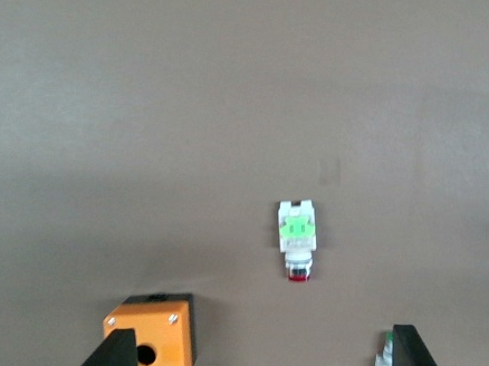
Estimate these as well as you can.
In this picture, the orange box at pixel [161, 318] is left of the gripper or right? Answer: left
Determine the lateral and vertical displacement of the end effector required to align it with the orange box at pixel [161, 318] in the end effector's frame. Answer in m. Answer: left by 0.115, then down by 0.094
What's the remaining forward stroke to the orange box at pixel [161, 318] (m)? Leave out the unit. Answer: 0.230
